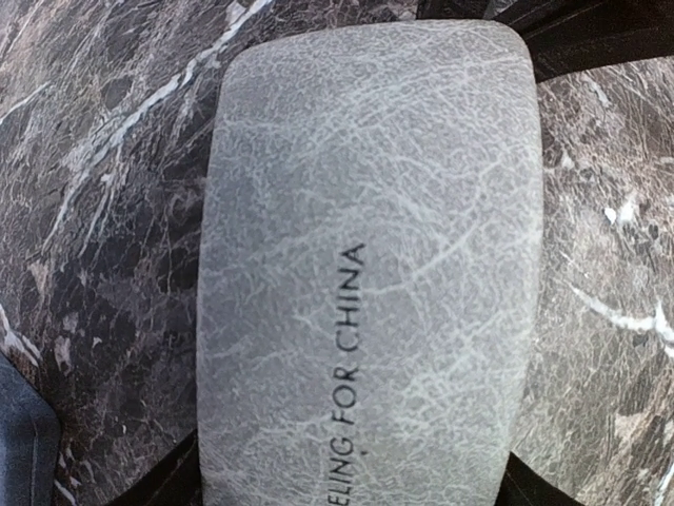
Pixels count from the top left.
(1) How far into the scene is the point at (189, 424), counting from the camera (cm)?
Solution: Approximately 11 centimeters.
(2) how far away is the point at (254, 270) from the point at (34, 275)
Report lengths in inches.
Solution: About 5 inches, straight-line.
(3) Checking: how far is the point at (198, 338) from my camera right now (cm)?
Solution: That's 7 centimeters.
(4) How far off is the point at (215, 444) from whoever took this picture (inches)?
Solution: I'd estimate 3 inches.
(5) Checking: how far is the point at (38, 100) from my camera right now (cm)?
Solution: Around 13 centimeters.
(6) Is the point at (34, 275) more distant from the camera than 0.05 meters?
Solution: Yes.
